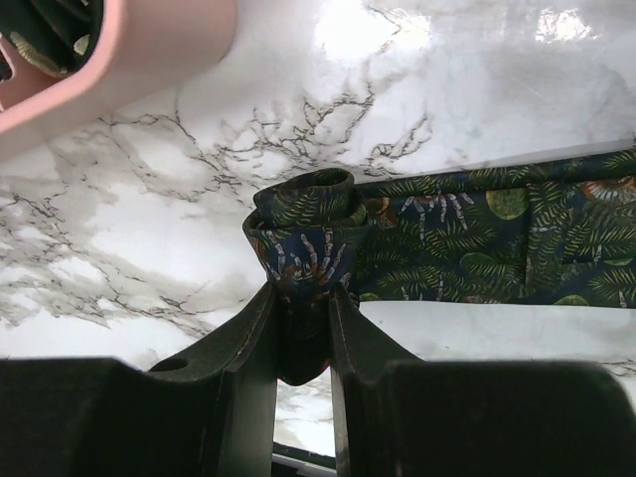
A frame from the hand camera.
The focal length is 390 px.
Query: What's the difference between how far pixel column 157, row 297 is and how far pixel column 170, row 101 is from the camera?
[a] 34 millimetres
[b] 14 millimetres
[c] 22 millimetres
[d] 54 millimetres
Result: [d]
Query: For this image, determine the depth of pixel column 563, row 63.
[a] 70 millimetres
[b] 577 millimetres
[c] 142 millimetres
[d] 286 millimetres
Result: [c]
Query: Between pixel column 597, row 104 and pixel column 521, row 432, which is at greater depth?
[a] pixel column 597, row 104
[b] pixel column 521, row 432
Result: [a]
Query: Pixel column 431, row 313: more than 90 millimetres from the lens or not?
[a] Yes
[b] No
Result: [a]
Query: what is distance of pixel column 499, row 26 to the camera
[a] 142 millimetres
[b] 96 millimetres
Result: [a]
